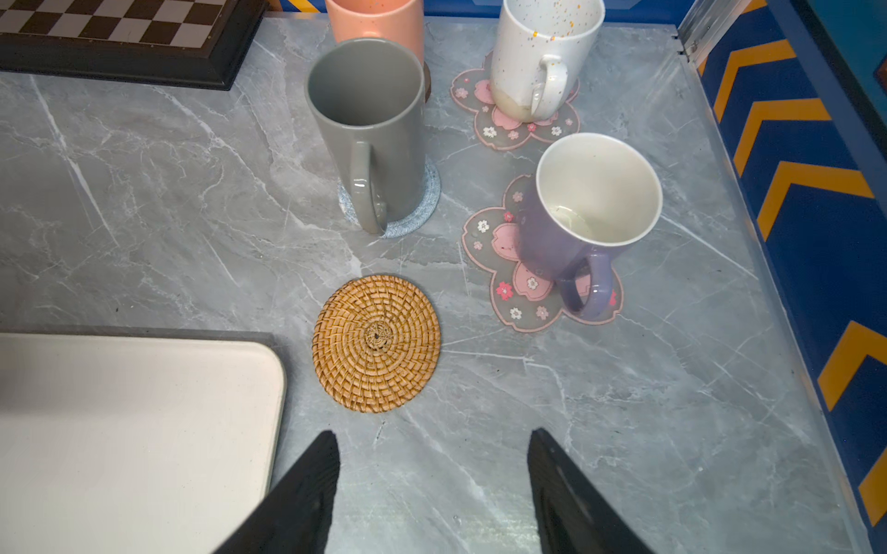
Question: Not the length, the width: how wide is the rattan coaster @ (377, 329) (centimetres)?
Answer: About 10.7 centimetres

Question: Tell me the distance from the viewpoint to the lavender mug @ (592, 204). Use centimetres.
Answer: About 27.9 centimetres

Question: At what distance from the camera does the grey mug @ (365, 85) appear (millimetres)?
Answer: About 242 millimetres

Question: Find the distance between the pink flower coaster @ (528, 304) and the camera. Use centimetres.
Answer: About 27.7 centimetres

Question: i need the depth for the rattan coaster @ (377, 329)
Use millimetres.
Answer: About 265 millimetres

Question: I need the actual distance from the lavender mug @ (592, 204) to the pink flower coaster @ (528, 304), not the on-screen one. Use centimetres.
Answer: About 10.2 centimetres

